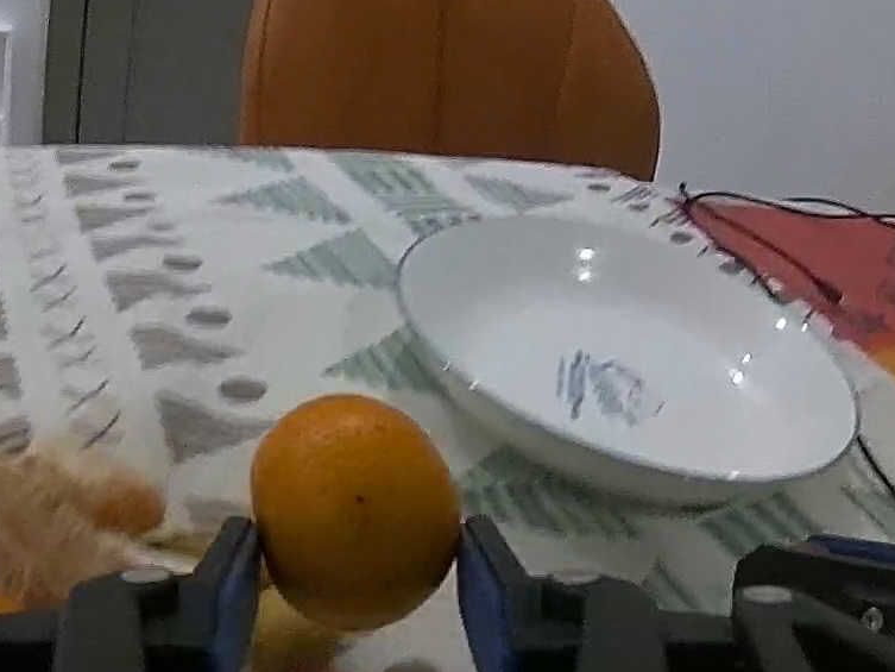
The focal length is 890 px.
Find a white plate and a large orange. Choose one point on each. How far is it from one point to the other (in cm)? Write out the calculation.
White plate: at (647, 374), depth: about 39.7 cm
Large orange: at (357, 502), depth: about 14.0 cm
Gap across the image: about 13.3 cm
Depth gap = 39.7 - 14.0 = 25.7 cm
Distance = sqrt(gap across the image^2 + depth gap^2) = sqrt(13.3^2 + 25.7^2) = 28.9 cm
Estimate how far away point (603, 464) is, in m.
0.285
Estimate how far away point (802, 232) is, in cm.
66.7
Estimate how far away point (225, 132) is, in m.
1.806
